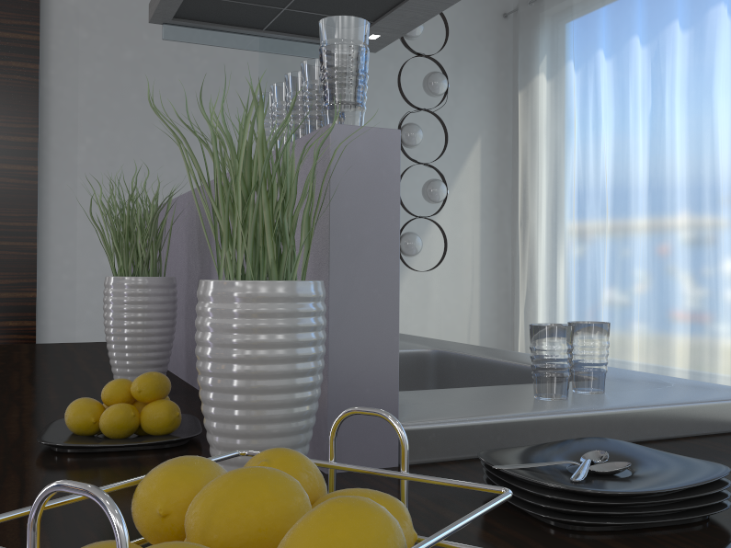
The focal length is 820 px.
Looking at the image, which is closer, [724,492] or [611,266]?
[724,492]

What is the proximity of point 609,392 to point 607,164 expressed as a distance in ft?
12.6

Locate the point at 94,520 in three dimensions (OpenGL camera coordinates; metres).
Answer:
(-0.28, -0.25, -0.85)

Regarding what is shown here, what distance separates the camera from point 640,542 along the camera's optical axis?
2.52 feet

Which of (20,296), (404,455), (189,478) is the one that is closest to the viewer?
(189,478)

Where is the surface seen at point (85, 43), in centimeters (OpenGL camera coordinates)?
(-141, 116, -416)

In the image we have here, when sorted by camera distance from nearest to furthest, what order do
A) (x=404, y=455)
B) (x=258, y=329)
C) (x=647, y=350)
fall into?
(x=404, y=455) < (x=258, y=329) < (x=647, y=350)

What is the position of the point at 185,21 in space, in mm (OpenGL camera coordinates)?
(-661, 927, -3017)

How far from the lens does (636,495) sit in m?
0.78

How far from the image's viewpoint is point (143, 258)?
5.62 feet

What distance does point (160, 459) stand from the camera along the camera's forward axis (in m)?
1.12

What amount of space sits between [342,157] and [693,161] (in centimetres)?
376

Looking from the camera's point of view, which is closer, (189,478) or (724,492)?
(189,478)

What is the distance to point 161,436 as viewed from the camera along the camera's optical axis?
120 centimetres

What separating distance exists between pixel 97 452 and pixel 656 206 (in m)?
4.04

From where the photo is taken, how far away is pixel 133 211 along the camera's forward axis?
1685mm

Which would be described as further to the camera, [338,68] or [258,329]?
[338,68]

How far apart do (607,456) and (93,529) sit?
1.84ft

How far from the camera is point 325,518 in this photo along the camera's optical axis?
0.33m

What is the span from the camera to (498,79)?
6091 millimetres

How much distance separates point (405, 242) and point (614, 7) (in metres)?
1.92

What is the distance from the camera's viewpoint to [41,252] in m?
4.08

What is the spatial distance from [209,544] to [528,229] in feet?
18.3
